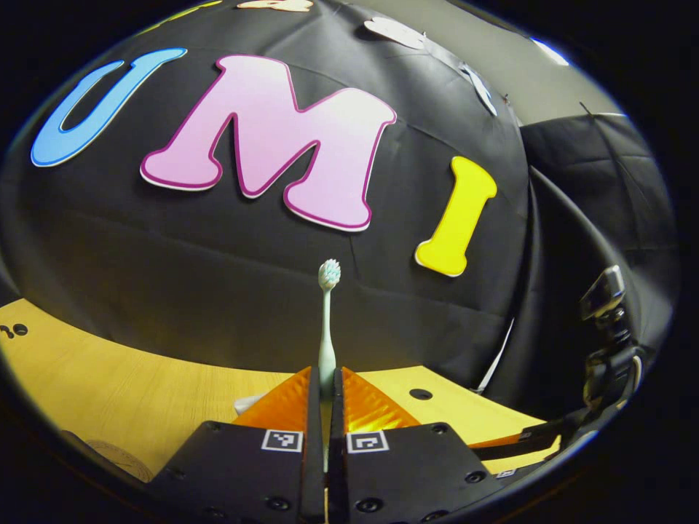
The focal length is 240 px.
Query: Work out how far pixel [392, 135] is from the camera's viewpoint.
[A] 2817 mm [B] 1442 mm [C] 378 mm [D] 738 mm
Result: [C] 378 mm
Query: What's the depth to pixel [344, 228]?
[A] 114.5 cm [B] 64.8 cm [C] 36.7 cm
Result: [C] 36.7 cm
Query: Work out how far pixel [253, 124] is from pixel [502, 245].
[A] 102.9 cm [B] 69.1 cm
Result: [B] 69.1 cm
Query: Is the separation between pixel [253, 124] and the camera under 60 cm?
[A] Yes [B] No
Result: [A] Yes
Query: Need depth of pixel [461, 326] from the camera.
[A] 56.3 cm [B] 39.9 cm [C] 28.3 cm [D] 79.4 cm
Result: [A] 56.3 cm
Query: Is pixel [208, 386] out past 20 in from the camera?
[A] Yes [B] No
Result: [B] No
